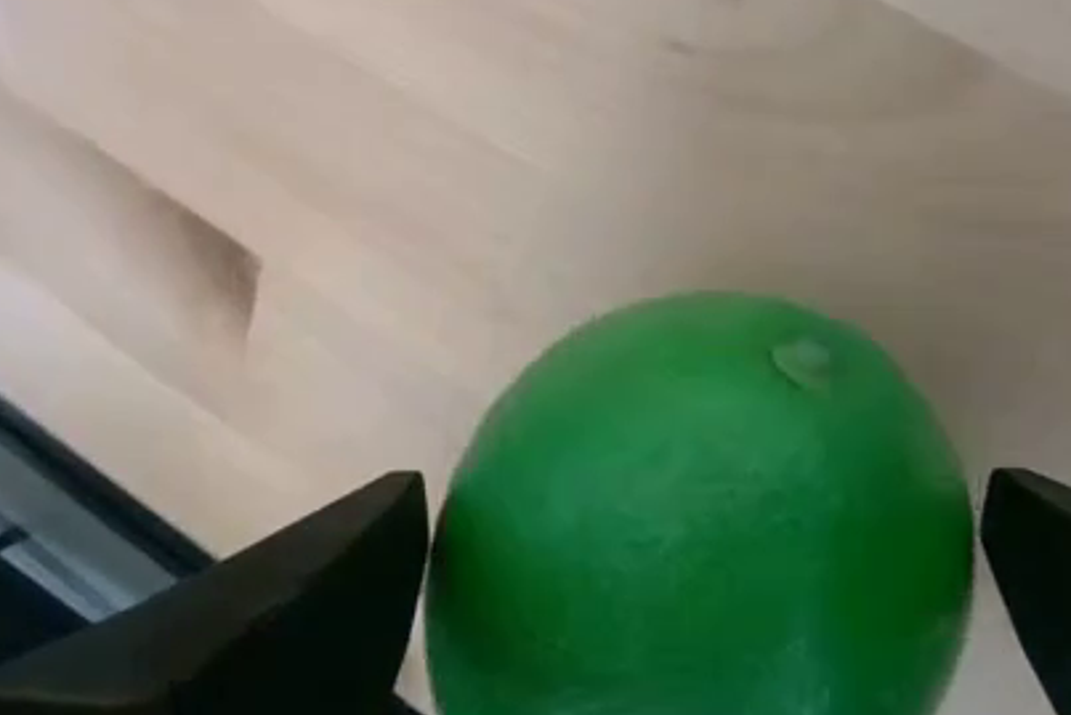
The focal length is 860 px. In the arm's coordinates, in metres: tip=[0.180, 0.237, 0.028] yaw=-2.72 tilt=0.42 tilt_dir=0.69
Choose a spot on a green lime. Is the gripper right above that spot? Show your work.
Green lime: pixel (702, 580)
Spot straight below the gripper: (702, 501)
Offset right in the image ≈ 0.007 m
Offset up in the image ≈ 0.006 m (as if seen from straight overhead; perspective puts the point's pixel below the landing spot)
Image right, in the arm's axes = (cos(yaw), sin(yaw)) = (cos(-2.72), sin(-2.72)) = (-0.912, -0.409)
Image up, in the arm's axes = (-sin(yaw), cos(yaw)) = (0.409, -0.912)
Move = offset right × image right + offset up × image up = 0.007 × (-0.912, -0.409) + 0.006 × (0.409, -0.912) = (-0.004, -0.008) m
Goal = tip + move = (0.180, 0.237) + (-0.004, -0.008) = (0.176, 0.229) m
Length of the move = √((-0.004)² + (-0.008)²) = 0.009 m
Lined up (within 0.02 m)? 0.009 < 0.02, so yes
